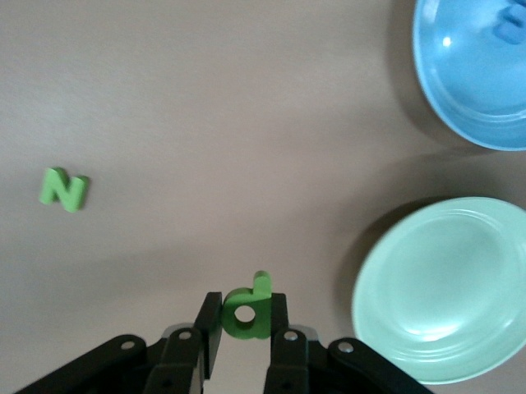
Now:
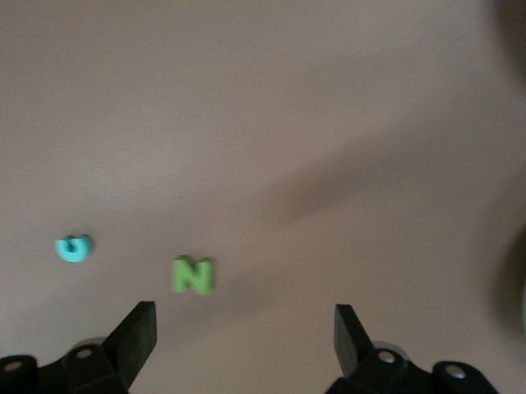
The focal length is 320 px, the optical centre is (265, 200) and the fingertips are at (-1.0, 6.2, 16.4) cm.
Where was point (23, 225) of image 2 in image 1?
out of view
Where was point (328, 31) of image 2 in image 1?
out of view
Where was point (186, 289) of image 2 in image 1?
[54, 202]
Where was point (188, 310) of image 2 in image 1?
[51, 225]
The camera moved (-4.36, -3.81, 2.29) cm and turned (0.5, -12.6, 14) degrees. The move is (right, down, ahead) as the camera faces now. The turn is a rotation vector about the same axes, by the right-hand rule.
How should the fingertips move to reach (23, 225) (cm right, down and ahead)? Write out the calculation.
Same point in image 1: out of view, so can't triangulate
Estimated depth ≈ 27.8 cm
Right of the camera ≈ -21.3 cm
Down from the camera ≈ 2.2 cm
Offset = (right, down, depth) - fingertips = (-21.3, 2.2, 27.8) - (-1.0, 6.2, 16.4) = (-20.3, -4.0, 11.4) cm
Would closing now pinch that exact spot? no
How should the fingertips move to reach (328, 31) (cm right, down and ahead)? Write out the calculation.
Same point in image 1: out of view, so can't triangulate
Estimated depth ≈ 22.7 cm
Right of the camera = (x - centre x) × depth / focal length = (328 - 265) × 22.7 / 320 = 4.5 cm
Down from the camera = (y - centre y) × depth / focal length = (31 - 200) × 22.7 / 320 = -12.0 cm
Offset = (right, down, depth) - fingertips = (4.5, -12.0, 22.7) - (-1.0, 6.2, 16.4) = (5.5, -18.2, 6.3) cm
Would closing now pinch that exact spot? no
